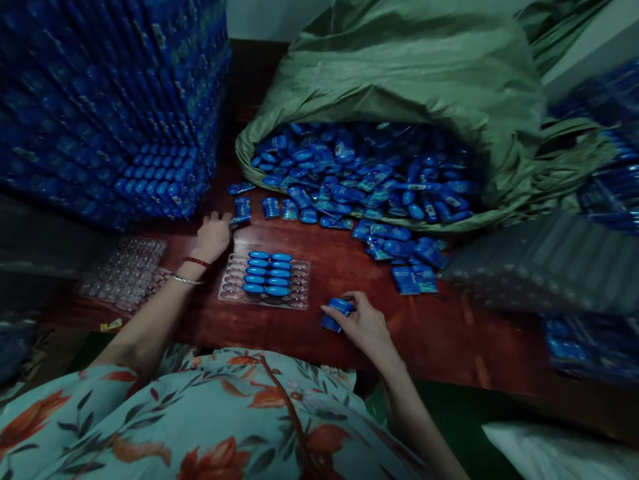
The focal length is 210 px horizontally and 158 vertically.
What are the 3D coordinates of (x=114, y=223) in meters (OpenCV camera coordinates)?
(-0.394, -0.042, 0.312)

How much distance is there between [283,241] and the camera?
0.462 m

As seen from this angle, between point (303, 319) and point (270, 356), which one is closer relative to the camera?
point (270, 356)

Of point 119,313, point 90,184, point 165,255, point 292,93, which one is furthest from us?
point 292,93

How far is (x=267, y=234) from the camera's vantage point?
1.526 ft

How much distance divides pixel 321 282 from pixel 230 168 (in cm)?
50.3

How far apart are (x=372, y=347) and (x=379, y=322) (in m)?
0.048

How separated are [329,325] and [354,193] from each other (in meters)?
0.342

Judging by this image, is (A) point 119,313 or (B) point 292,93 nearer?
(A) point 119,313

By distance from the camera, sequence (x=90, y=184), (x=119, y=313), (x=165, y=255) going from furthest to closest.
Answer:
(x=165, y=255)
(x=119, y=313)
(x=90, y=184)

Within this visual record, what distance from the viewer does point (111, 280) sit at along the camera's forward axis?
0.297 m

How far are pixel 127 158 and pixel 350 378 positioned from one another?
2.179 feet

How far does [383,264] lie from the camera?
1.627ft

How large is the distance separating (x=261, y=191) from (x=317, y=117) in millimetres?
219

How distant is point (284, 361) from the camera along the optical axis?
30.5cm

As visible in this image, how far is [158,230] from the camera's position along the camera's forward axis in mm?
383

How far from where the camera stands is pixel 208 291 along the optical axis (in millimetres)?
374

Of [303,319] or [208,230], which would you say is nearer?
[208,230]

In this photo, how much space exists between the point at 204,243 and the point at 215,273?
0.307 ft

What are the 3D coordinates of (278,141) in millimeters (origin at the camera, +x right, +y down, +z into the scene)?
(-85, -270, 426)

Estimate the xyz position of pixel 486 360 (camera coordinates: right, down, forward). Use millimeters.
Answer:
(265, 270, 466)

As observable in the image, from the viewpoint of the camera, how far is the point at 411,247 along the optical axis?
19.57 inches

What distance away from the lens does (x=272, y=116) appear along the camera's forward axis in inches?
15.02
